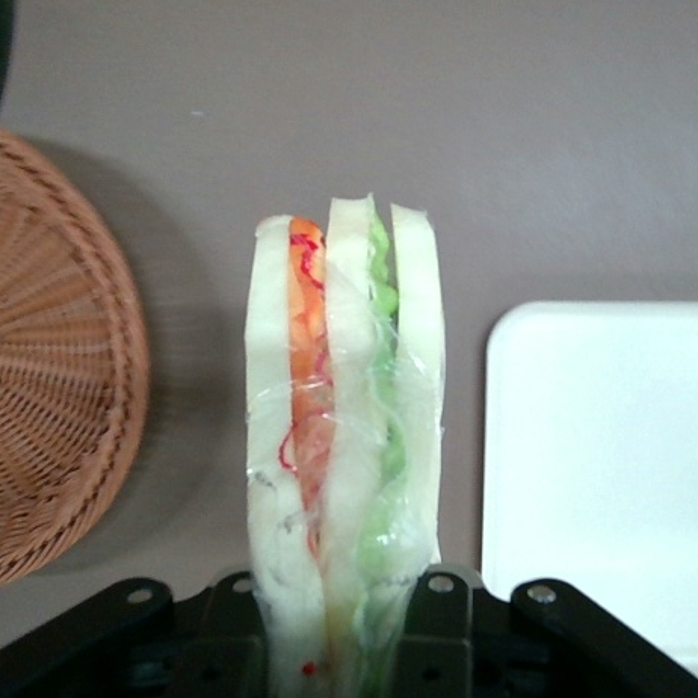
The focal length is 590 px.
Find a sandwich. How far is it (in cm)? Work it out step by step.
Pixel: (343, 333)
Opposite edges: (248, 449), (438, 449)
Apparent size = 438 − 248 = 190 px
Real size ≈ 3.9 cm
Depth = focal length × real size / apparent size = 590 × 3.9 / 190 = 12.1 cm
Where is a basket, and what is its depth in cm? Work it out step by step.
Pixel: (30, 337)
Opposite edges: (32, 148), (32, 570)
Apparent size = 570 − 148 = 422 px
Real size ≈ 24.7 cm
Depth = focal length × real size / apparent size = 590 × 24.7 / 422 = 34.5 cm
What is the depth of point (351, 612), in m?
0.104
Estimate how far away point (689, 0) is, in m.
0.365
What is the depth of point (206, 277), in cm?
38.5
